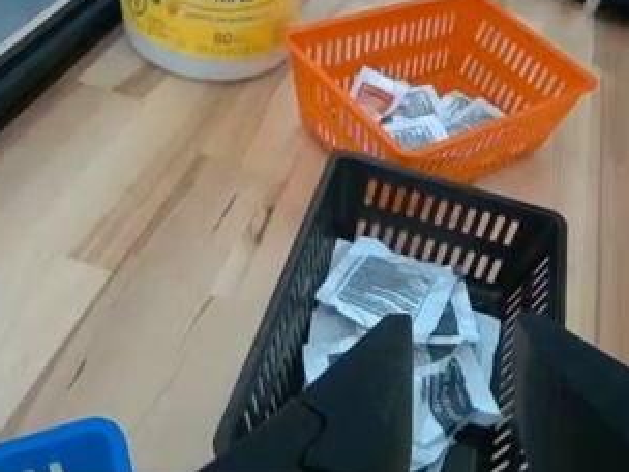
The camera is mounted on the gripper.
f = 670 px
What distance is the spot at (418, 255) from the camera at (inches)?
13.1 in
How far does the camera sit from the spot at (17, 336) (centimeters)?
29.9 cm
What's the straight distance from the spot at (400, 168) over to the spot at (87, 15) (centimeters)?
23.4 cm
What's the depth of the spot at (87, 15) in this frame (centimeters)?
42.6 cm
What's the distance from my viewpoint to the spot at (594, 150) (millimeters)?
429 mm
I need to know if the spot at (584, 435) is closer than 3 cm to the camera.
no
